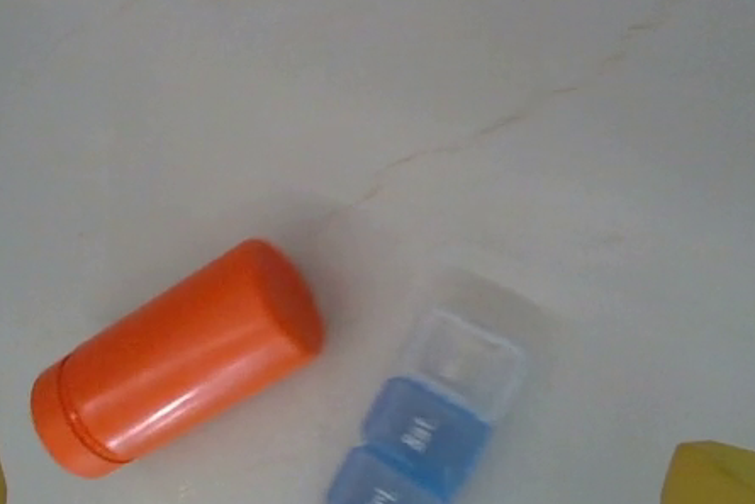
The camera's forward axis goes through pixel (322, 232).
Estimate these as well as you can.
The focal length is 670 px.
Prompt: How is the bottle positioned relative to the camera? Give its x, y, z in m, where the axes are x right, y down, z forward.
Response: (-0.052, 0.043, 0.237)

